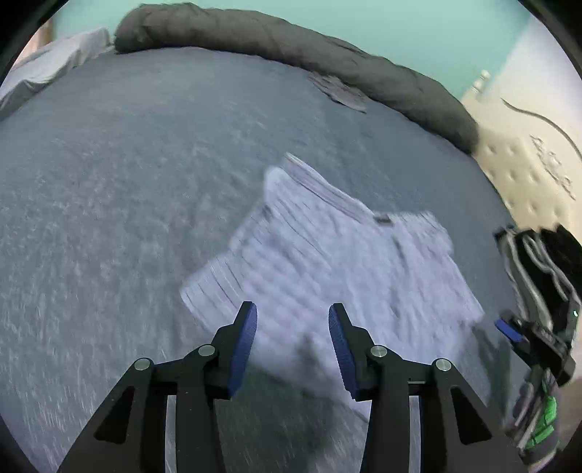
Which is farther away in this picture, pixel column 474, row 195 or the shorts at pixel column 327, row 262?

pixel column 474, row 195

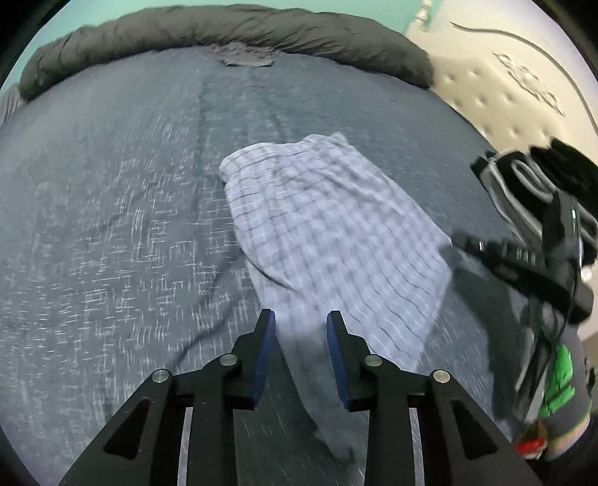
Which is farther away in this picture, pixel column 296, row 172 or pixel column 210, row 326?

pixel column 296, row 172

